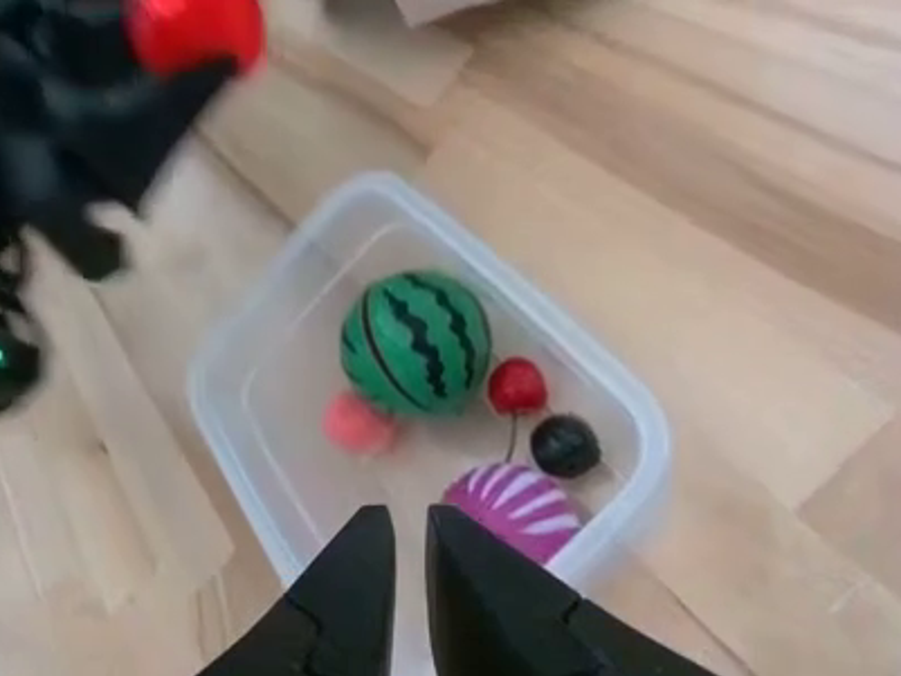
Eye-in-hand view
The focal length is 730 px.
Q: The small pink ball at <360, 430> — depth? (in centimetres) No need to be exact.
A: 32
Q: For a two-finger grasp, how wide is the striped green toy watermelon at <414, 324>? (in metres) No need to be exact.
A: 0.06
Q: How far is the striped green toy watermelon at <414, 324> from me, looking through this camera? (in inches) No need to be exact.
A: 11
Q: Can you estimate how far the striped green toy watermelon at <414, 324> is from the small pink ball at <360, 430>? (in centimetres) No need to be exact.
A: 7
